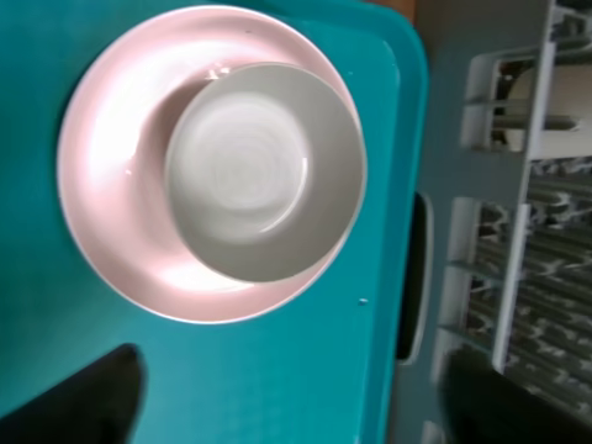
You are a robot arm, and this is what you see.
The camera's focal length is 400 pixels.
### Looking at this photo, what's the depth of the point at <321, 359>? A rough figure will do. Answer in a sentence.
The distance between the lens and the point at <321, 359> is 0.33m.

### depth check: the point at <230, 22> beyond the point at <481, 156>?
no

### Let me know the depth of the point at <63, 20>. A rough figure will do. Answer in a sentence.
The camera sees the point at <63, 20> at a depth of 0.20m.

